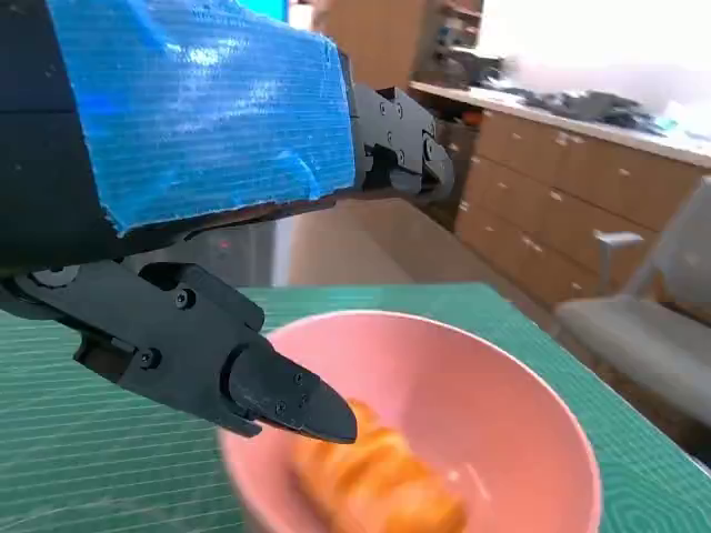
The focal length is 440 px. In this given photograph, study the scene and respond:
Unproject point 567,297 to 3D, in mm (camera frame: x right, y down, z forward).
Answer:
(944, 123, 1923)

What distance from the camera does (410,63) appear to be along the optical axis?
3405 mm

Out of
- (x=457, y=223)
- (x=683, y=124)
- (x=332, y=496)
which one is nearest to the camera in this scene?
(x=332, y=496)

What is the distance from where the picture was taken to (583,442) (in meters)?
0.23

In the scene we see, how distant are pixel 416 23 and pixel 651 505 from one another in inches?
142.64

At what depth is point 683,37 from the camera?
175.6 centimetres

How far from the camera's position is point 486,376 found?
297mm

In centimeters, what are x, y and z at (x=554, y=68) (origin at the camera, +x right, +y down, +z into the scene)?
(110.4, -110.7, 237.5)

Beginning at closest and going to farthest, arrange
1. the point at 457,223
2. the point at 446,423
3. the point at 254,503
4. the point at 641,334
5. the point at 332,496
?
the point at 254,503 < the point at 332,496 < the point at 446,423 < the point at 641,334 < the point at 457,223

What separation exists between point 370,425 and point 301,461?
4.9 cm

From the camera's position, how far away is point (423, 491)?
0.24m

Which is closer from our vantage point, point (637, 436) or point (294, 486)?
point (294, 486)

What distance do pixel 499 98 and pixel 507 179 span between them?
1.880 ft

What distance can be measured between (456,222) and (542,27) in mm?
1193

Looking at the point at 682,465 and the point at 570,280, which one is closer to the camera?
the point at 682,465

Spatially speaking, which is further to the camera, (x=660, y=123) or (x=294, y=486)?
(x=660, y=123)

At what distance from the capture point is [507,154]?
2268mm

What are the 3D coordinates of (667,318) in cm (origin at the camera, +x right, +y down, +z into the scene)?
(90.3, 14.1, 124.4)

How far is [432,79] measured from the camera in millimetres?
3398

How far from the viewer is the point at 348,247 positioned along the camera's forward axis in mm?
2497

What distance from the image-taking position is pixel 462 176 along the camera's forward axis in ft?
9.03

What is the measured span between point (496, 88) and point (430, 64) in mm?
801

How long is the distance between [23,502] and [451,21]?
3.74 m
